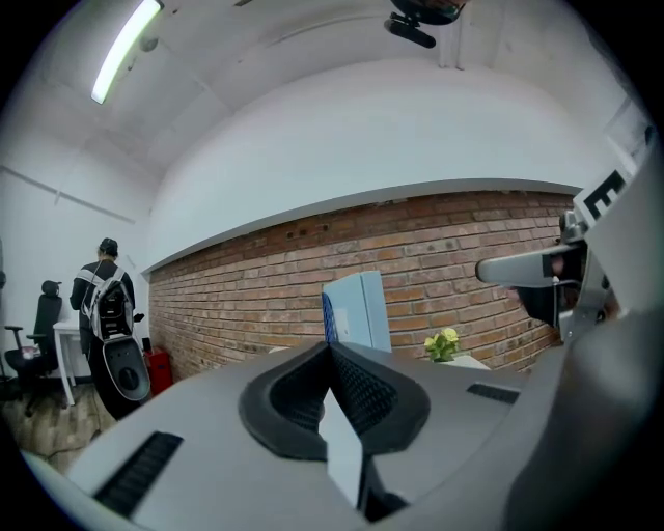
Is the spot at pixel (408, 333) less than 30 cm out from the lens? Nope
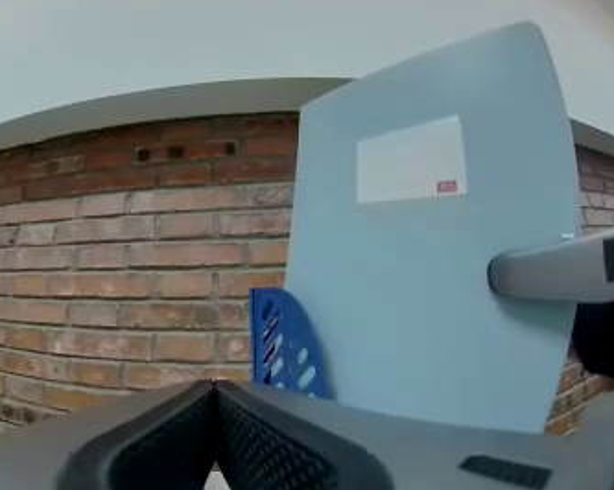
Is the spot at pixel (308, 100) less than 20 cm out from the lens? Nope
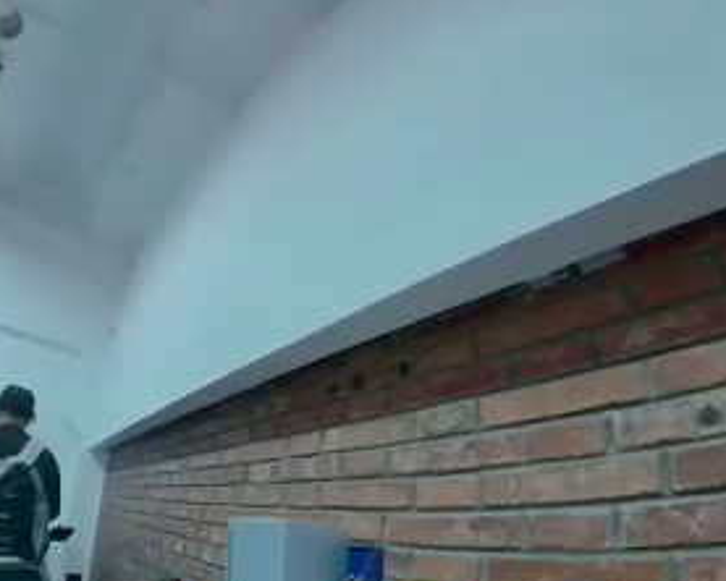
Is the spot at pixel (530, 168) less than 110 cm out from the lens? Yep
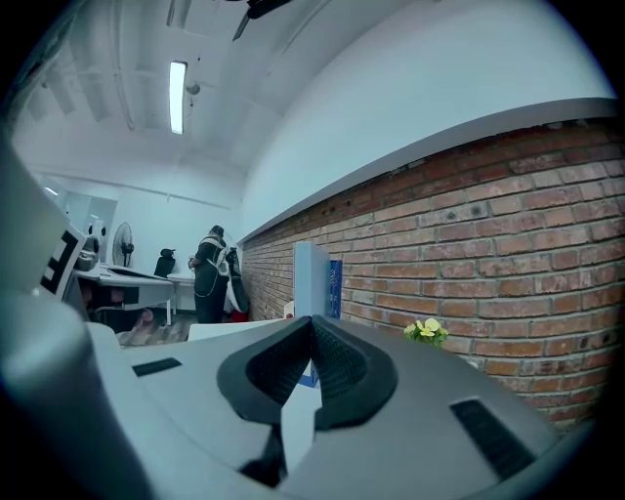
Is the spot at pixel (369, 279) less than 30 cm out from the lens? Nope
